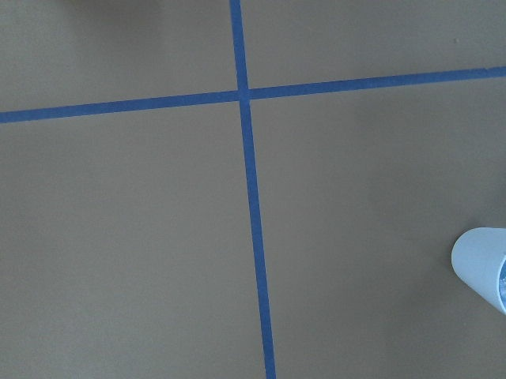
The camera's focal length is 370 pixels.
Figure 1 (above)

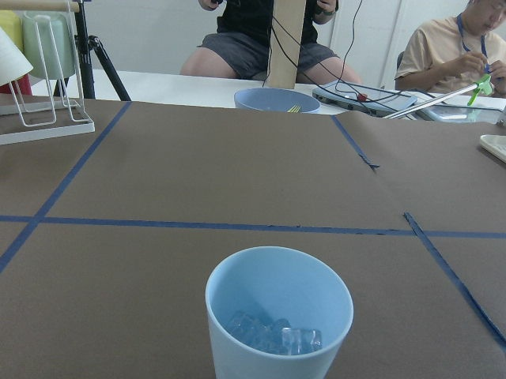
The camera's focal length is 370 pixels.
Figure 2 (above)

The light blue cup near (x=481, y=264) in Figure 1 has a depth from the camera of 302mm.
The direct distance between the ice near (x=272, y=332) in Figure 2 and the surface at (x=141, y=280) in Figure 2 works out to 131mm.
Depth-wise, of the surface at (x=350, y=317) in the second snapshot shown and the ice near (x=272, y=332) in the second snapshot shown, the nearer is the surface at (x=350, y=317) in the second snapshot shown.
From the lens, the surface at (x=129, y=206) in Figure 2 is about 400mm away.
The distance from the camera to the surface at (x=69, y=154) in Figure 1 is 346mm.
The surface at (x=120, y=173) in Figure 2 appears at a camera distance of 463mm.
